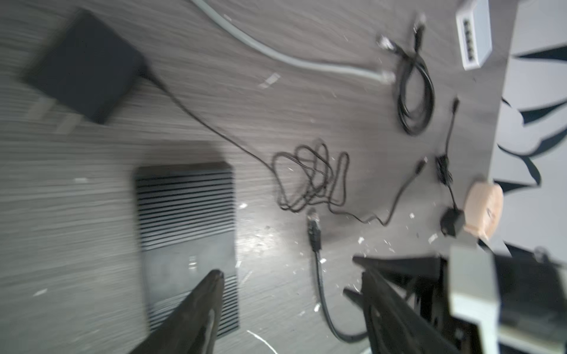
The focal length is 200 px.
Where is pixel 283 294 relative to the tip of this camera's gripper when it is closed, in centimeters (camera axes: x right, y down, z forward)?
(-0.8, 8.8, 14.0)

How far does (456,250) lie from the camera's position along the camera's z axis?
127 mm

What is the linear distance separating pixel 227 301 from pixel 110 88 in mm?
168

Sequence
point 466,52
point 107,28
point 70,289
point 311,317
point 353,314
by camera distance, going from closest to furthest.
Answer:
1. point 107,28
2. point 70,289
3. point 311,317
4. point 353,314
5. point 466,52

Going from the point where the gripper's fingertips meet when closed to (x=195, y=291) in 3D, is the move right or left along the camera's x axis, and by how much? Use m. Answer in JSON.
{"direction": "left", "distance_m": 0.036}

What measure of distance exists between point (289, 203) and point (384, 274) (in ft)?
0.376

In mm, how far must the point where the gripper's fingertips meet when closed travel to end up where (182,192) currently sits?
97

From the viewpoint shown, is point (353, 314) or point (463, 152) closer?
point (353, 314)

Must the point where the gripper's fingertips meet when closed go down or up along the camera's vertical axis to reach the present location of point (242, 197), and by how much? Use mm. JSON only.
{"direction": "up", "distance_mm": 25}

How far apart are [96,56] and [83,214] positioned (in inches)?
3.81

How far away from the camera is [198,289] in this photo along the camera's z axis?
7.7cm

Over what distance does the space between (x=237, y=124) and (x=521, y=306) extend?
20.9cm

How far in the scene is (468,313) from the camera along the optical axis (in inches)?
4.57

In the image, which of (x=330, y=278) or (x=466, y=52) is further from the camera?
(x=466, y=52)

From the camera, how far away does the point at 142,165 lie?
0.490 ft

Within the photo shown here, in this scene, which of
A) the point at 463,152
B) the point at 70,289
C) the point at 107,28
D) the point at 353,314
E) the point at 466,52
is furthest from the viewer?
the point at 463,152

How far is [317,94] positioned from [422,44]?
0.746 ft

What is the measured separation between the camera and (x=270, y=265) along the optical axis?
22.0 centimetres

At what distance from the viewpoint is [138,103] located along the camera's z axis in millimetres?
143

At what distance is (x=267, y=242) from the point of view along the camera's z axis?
214mm

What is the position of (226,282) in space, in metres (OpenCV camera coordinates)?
(-0.054, 0.090, 0.168)

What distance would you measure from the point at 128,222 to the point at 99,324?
74 mm

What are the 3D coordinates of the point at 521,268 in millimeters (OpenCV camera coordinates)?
(125, 51, 107)

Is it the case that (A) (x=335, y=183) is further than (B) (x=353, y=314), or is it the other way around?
(B) (x=353, y=314)

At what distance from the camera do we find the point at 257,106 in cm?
18.9

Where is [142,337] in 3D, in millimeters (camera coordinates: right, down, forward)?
(-123, 131, 164)

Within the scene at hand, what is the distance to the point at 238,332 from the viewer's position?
0.210 meters
